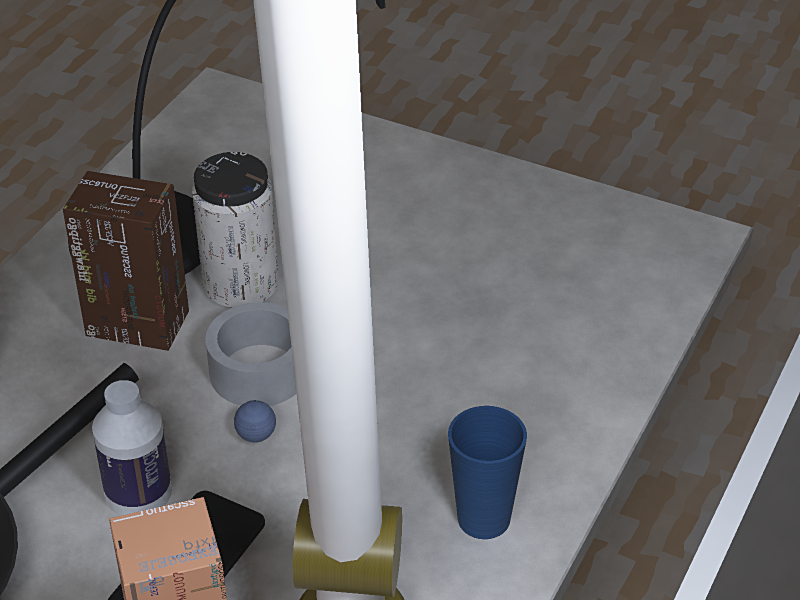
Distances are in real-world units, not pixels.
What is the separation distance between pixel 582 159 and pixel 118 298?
1.807 meters

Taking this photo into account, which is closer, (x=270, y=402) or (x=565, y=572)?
(x=565, y=572)

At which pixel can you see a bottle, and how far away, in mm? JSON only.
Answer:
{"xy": [131, 451], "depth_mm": 1469}

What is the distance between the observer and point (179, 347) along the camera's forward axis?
169.3 centimetres

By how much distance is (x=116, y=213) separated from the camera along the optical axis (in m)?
1.587

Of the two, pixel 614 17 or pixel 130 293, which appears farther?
pixel 614 17

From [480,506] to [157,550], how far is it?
34.1cm

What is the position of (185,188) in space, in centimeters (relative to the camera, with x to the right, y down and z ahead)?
(-24.0, -12.5, 188.3)

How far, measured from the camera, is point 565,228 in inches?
71.92

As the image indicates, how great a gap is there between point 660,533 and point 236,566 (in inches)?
49.80

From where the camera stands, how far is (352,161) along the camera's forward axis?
0.997m

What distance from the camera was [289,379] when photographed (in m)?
1.622

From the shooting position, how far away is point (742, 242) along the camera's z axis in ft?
5.930

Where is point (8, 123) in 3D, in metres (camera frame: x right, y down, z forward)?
(-0.798, -0.360, 3.424)

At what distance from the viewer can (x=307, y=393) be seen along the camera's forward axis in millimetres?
1159

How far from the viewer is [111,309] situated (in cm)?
166.9

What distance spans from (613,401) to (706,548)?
395 millimetres

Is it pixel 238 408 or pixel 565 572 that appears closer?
pixel 565 572
